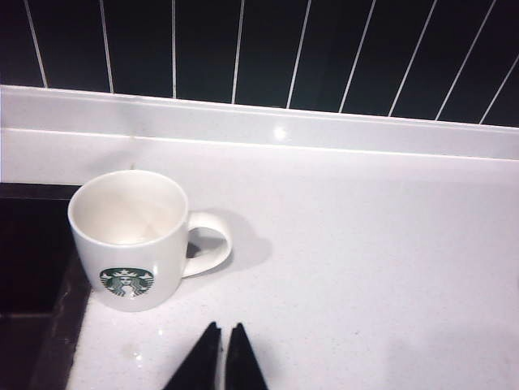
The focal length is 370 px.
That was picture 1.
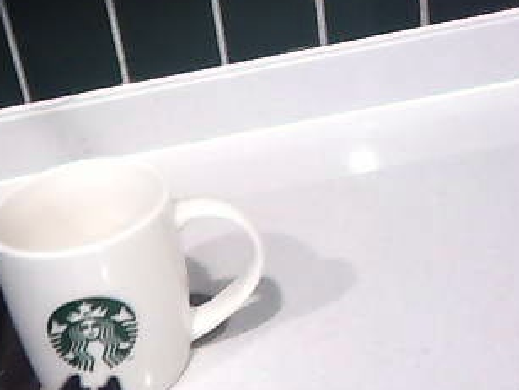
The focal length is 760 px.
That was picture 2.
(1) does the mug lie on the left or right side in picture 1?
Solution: left
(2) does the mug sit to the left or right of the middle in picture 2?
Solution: left
